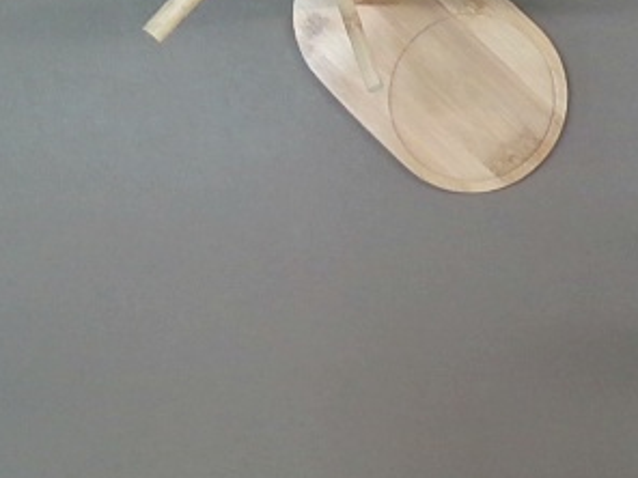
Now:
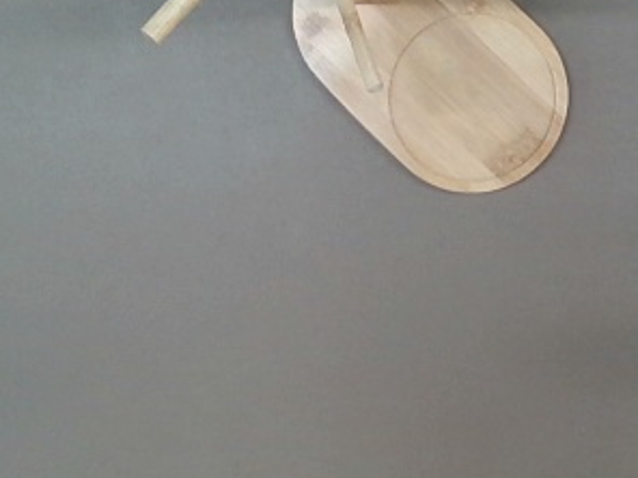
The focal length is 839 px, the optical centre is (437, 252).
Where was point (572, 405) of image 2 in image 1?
[572, 405]
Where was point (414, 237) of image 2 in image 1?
[415, 237]
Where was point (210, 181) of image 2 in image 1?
[211, 181]
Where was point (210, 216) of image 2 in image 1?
[211, 216]
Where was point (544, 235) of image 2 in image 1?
[543, 235]
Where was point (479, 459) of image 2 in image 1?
[479, 458]
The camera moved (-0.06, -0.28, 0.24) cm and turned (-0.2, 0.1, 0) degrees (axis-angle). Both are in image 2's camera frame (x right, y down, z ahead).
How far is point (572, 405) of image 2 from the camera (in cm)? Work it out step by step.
Same point in image 1: (572, 405)
Lens distortion: small
Without the rotation = (572, 405) rotated by (0.2, -0.1, 0) degrees = (570, 402)
Parallax in y = 402 - 405 = -3 px, too small to triangulate
Depth by eye ≈ 63.6 cm
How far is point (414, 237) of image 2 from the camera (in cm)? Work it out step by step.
Same point in image 1: (415, 237)
Lens distortion: small
Without the rotation = (415, 237) rotated by (0.2, -0.1, 0) degrees = (414, 234)
Parallax in y = 234 - 237 = -3 px, too small to triangulate
Depth by eye ≈ 62.2 cm
